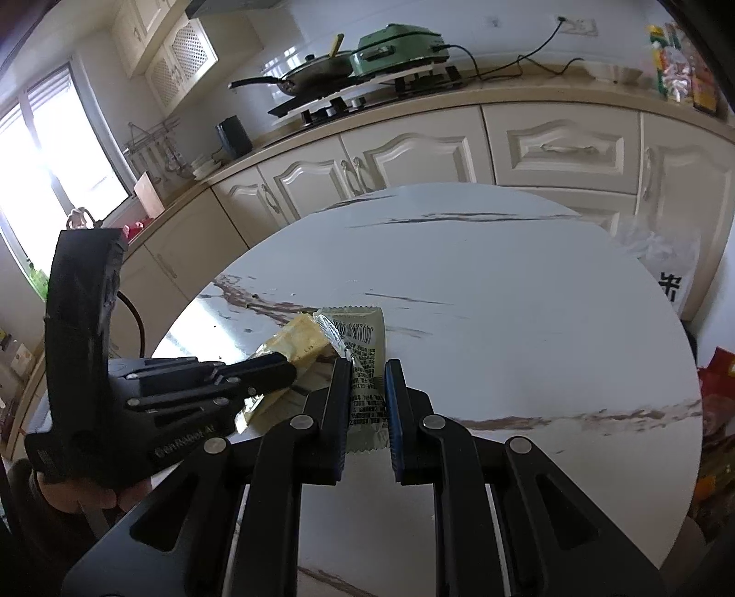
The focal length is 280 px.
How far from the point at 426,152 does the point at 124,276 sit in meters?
1.211

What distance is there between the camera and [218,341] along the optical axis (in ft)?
0.910

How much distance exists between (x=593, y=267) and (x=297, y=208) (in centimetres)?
101.3

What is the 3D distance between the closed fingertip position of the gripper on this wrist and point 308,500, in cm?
9.0

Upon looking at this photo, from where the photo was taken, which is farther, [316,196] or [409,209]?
[316,196]

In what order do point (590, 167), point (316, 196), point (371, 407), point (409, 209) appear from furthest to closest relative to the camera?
point (316, 196)
point (590, 167)
point (409, 209)
point (371, 407)

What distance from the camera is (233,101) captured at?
4.404 feet

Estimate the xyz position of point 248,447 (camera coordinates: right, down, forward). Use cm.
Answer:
(-3.4, 4.4, 6.9)

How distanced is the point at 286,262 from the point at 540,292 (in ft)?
0.926

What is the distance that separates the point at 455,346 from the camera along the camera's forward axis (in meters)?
0.176

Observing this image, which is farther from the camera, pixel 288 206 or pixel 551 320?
pixel 288 206

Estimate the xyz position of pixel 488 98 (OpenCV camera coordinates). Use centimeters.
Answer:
(27.3, -43.5, 47.3)

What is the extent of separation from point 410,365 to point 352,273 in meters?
0.125

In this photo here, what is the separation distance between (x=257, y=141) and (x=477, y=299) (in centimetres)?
170.2

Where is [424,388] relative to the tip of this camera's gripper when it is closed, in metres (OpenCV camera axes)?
(0.035, 0.020, 0.034)

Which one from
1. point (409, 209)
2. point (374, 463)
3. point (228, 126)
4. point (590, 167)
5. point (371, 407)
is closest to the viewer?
point (371, 407)

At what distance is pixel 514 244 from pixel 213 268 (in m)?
1.341

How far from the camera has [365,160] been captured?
29.56 inches

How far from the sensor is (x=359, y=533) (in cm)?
11.0

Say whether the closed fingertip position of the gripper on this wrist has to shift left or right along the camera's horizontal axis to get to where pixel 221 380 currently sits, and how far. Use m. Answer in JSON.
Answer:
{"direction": "left", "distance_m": 0.076}

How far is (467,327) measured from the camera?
0.601 feet

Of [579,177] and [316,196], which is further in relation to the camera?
[316,196]

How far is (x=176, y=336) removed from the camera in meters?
0.325

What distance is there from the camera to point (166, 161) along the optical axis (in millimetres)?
1345

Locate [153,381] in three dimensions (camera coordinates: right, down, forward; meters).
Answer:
(-0.115, 0.047, 0.117)

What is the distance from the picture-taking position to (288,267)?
0.333 m

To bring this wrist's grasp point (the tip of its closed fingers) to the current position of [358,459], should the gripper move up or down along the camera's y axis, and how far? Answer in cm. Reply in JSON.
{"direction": "down", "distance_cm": 5.8}
